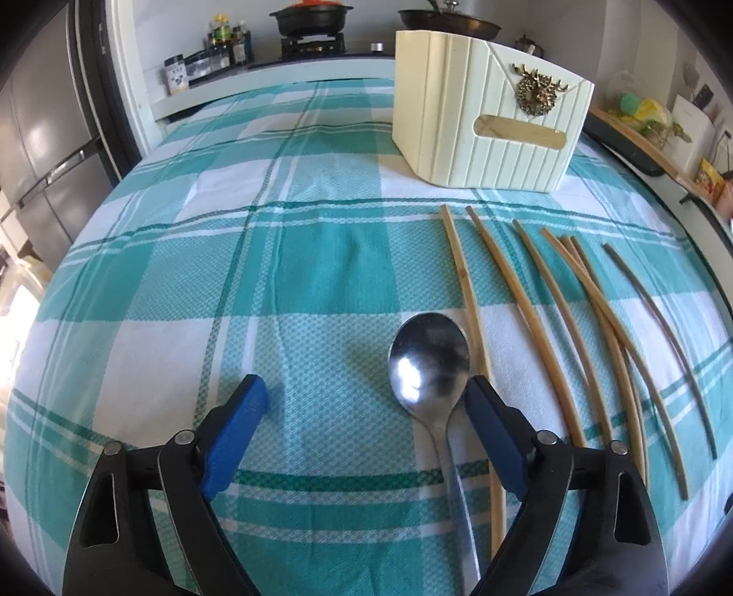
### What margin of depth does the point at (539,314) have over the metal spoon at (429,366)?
by 3.2cm

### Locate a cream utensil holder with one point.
(485,123)

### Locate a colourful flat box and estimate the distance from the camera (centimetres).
I'd need a view that shows the colourful flat box, and this one doesn't.

